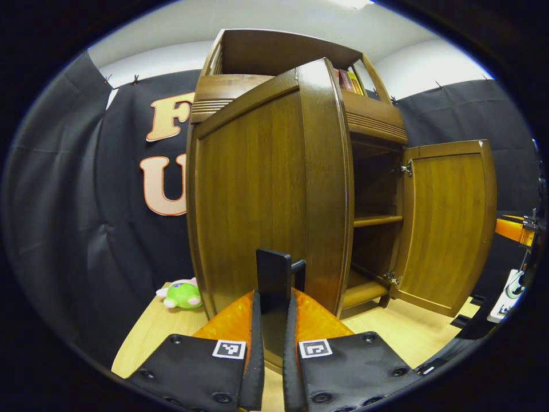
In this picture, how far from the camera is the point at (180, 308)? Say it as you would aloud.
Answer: Fifty-one centimetres
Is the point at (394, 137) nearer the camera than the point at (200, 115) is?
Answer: No
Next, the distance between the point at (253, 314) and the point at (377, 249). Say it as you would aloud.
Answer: Sixty-two centimetres
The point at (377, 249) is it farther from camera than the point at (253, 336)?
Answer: Yes
